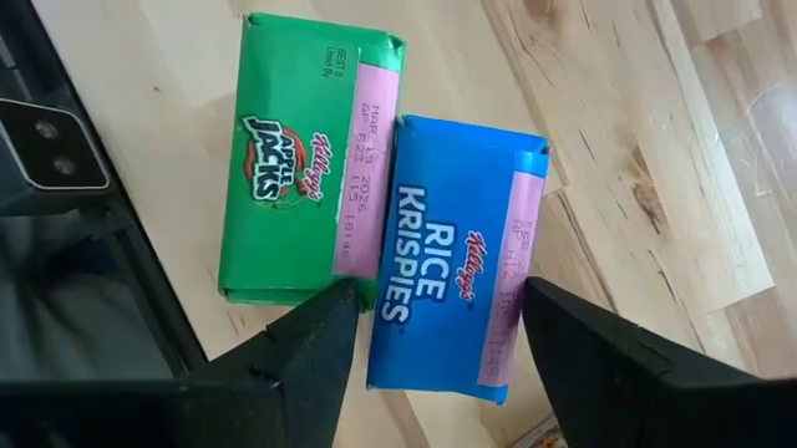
What movement along the gripper's own three axes takes its tips to the green cereal carton @ x=313, y=187? No need to be exact. Don't use digits. -> left by three centimetres; up by three centimetres; forward by zero centimetres
In the wrist-mounted camera's frame, is an up or a down shift needed to point at the blue carton @ x=455, y=250? -> up
